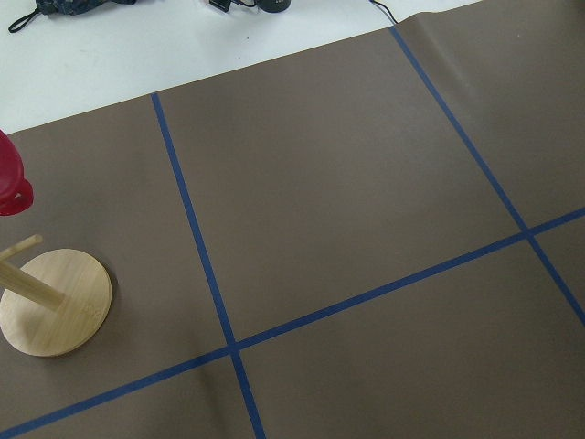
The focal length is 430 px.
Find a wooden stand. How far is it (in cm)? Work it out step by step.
Position in the image: (56, 301)
Opposite edges: (55, 251), (55, 355)
Span in the image = 355 - 251 = 104 px
Actual span ~ 12.5 cm
Distance from the camera = focal length * actual span / span in the image = 430 * 12.5 / 104 = 51.7 cm
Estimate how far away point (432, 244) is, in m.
0.544
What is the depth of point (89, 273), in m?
0.513
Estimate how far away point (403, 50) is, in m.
0.684
